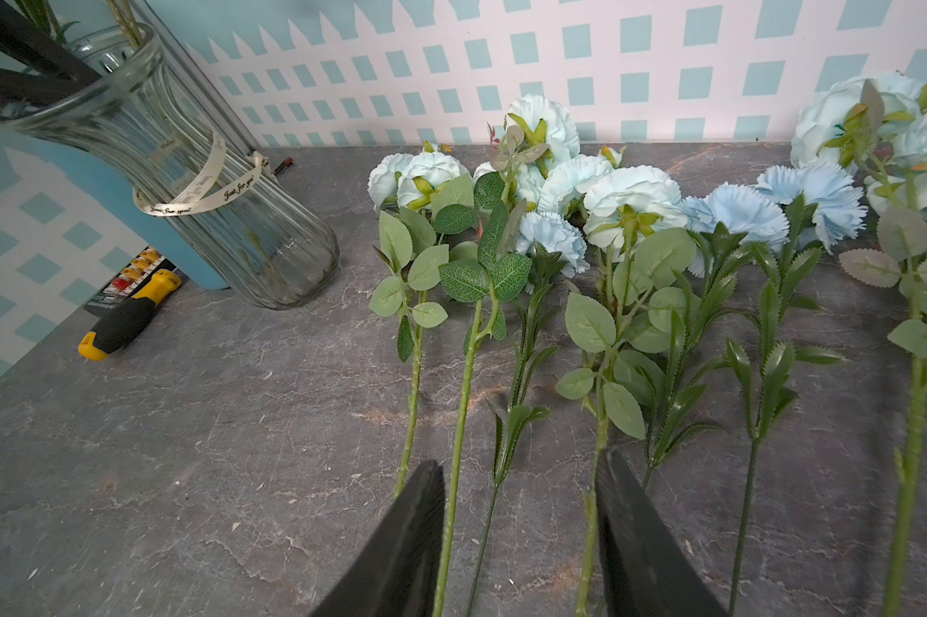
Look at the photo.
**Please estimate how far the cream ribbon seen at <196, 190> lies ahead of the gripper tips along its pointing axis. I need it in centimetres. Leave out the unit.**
22

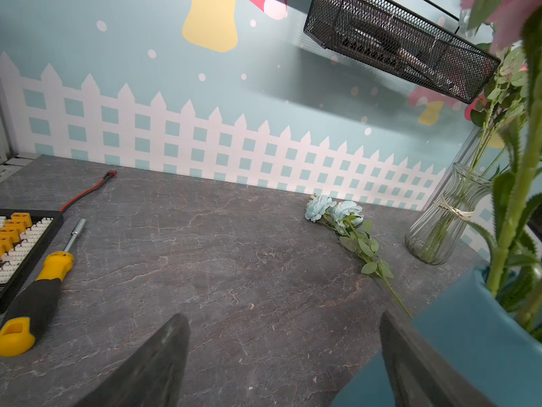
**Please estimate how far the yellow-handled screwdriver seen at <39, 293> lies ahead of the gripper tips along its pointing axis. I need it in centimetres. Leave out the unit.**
10

